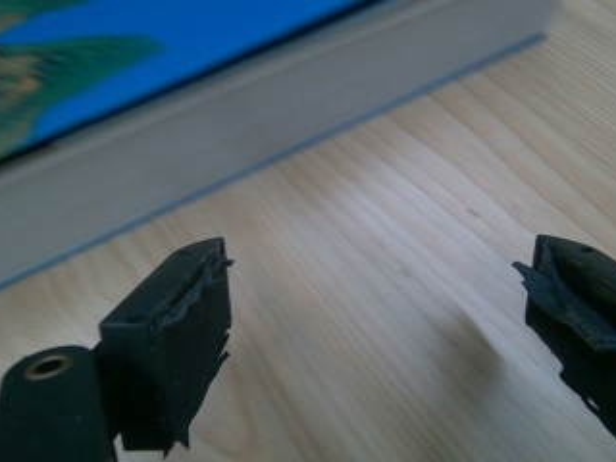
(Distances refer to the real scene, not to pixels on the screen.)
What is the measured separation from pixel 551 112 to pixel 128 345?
15.4 cm

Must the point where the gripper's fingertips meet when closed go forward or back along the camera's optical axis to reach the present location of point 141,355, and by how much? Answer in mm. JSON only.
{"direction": "back", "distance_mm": 48}

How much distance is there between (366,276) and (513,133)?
0.250 ft

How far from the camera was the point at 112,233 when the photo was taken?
0.414 ft

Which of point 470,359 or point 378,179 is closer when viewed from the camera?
point 470,359

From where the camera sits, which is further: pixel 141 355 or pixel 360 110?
pixel 360 110

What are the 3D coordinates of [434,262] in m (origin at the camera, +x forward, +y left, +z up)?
(0.121, -0.037, -0.009)

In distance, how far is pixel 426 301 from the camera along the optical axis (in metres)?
0.116

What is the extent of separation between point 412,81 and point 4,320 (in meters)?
0.145

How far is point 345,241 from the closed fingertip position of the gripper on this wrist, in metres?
0.015

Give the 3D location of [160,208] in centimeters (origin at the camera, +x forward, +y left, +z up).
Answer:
(12.9, 4.4, 0.7)

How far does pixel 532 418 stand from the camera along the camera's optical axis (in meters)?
0.102

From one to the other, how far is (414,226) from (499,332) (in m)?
0.039

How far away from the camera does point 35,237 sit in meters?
0.125

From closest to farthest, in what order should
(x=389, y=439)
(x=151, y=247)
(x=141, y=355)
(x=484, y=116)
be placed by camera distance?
(x=141, y=355) < (x=389, y=439) < (x=151, y=247) < (x=484, y=116)

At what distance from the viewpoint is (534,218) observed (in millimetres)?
127

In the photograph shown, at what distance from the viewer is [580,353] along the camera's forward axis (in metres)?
0.070

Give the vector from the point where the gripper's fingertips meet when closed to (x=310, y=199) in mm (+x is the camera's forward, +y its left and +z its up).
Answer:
(20, 17, 16)

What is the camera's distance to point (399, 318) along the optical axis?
0.373 ft

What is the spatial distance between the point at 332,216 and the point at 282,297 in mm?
29

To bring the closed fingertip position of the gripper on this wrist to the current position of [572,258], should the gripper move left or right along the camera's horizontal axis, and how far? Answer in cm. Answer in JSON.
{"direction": "right", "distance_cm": 3.3}

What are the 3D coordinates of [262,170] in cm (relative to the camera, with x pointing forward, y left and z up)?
(13.6, 1.4, 1.9)

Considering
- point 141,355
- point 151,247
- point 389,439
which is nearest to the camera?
point 141,355

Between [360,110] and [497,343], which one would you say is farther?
[360,110]

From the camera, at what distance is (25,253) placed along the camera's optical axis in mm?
123

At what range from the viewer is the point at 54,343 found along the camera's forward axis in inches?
4.42

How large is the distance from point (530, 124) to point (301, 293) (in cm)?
10.2
